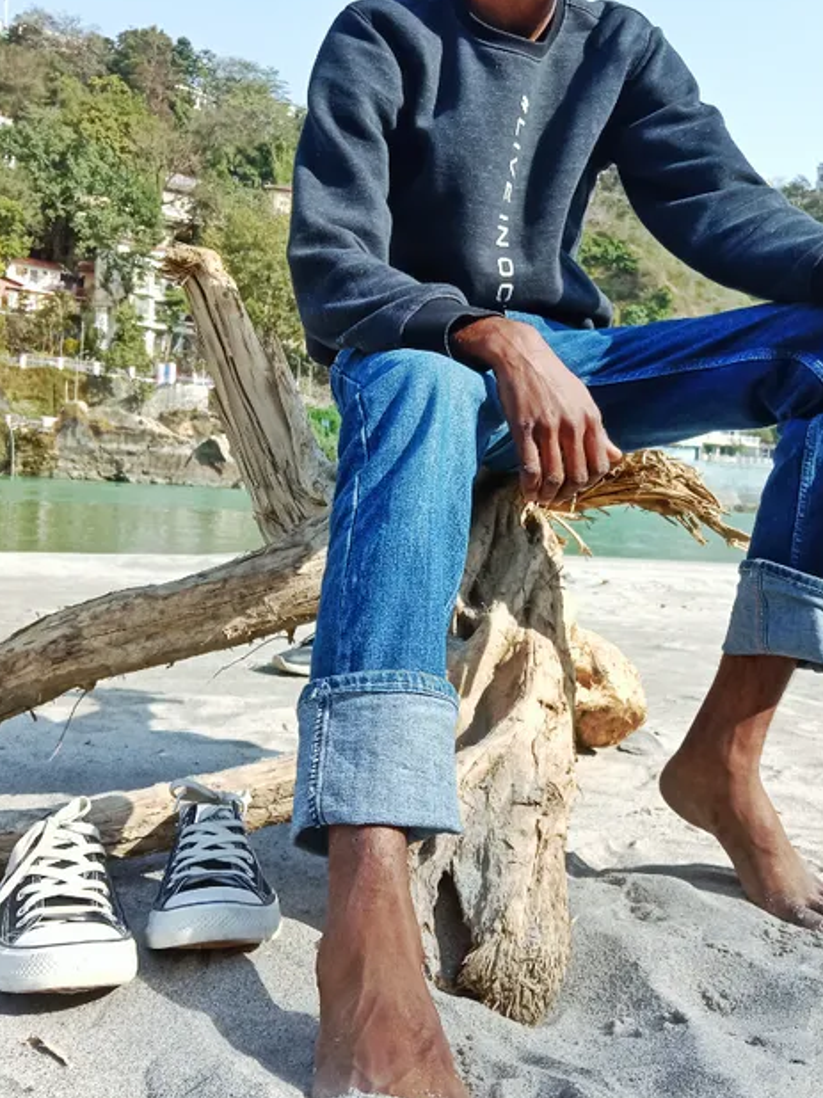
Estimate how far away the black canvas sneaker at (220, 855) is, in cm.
153.4
